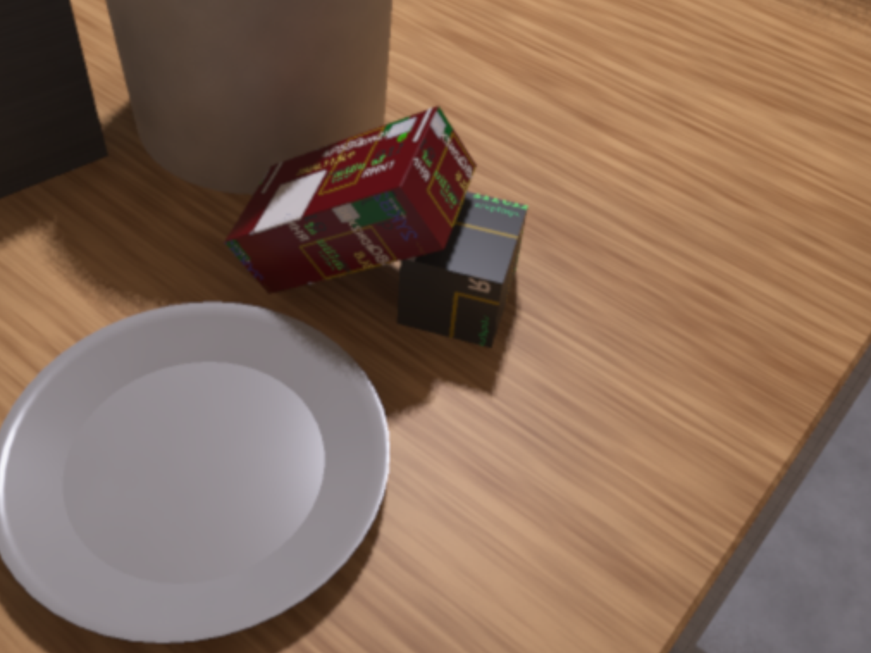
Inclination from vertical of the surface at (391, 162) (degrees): 55 degrees
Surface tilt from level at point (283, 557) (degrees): 23 degrees
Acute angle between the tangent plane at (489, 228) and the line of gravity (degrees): 90 degrees
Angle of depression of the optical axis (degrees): 50 degrees
